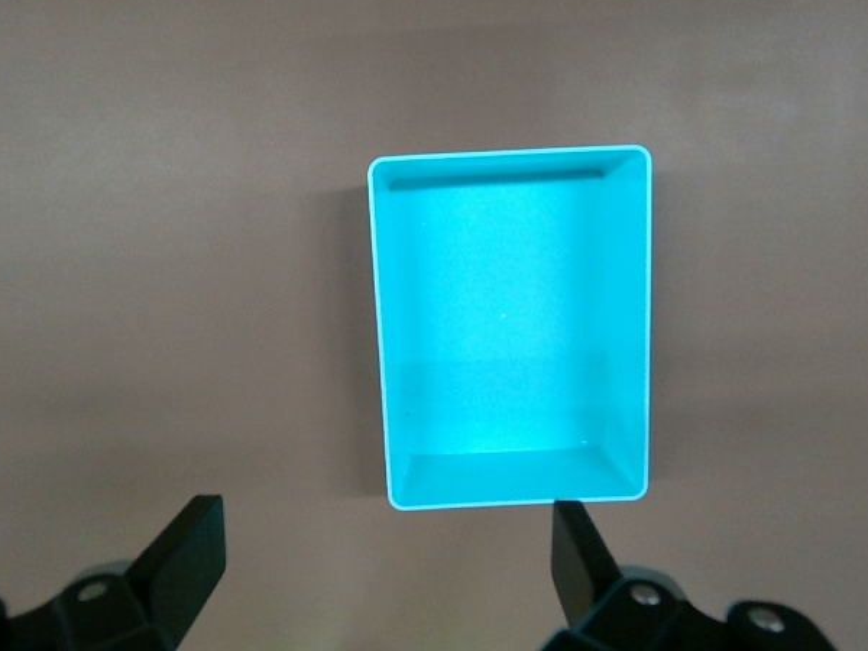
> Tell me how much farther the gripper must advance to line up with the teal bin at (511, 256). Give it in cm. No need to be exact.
Approximately 42 cm.
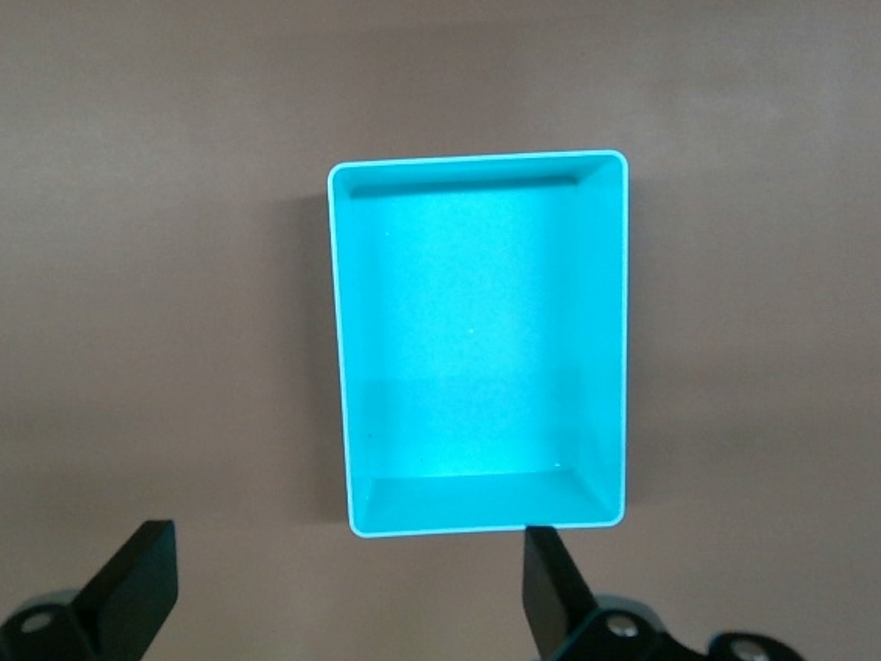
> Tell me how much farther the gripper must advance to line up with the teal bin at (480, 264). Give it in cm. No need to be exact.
Approximately 42 cm.
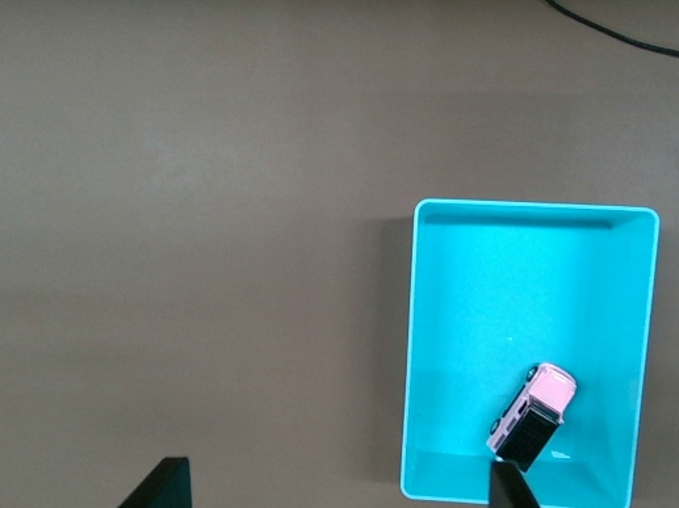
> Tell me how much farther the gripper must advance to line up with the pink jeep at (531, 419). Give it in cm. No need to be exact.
Approximately 39 cm.
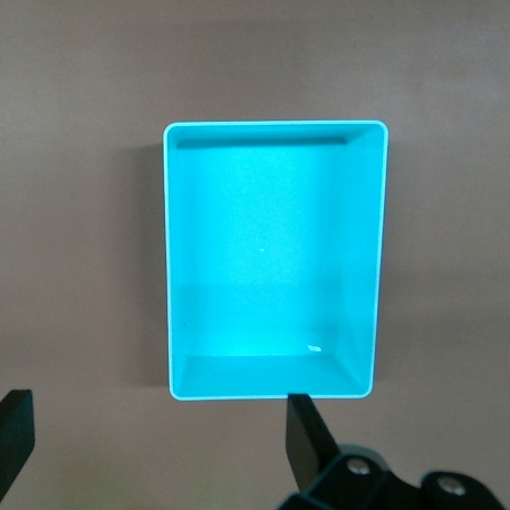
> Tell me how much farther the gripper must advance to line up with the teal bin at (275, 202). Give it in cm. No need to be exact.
Approximately 41 cm.
